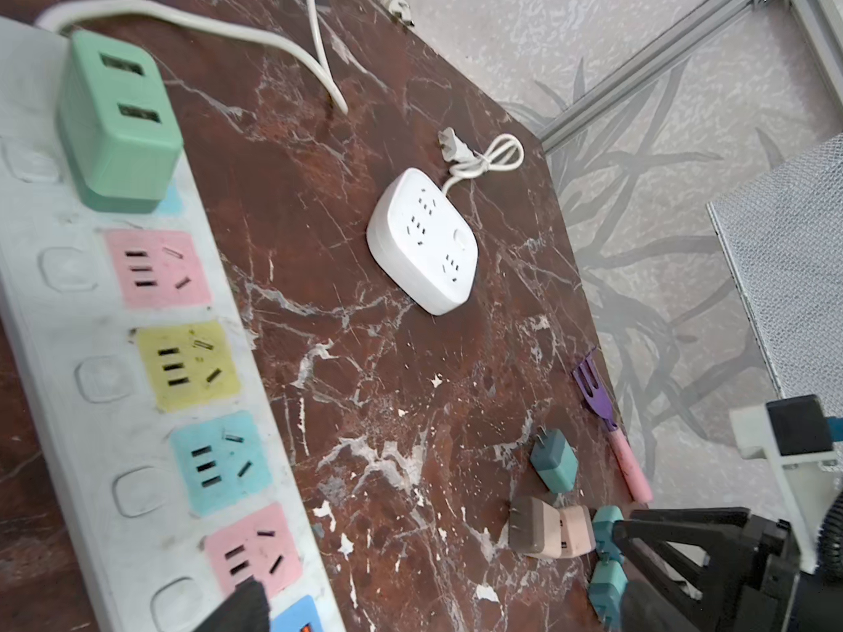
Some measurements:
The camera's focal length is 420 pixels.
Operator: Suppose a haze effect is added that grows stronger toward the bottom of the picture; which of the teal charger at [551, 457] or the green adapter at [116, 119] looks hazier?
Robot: The teal charger
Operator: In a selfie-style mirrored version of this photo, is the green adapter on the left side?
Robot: No
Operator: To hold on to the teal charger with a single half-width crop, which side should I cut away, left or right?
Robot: Left
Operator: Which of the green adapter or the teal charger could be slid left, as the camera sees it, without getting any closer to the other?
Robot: The green adapter
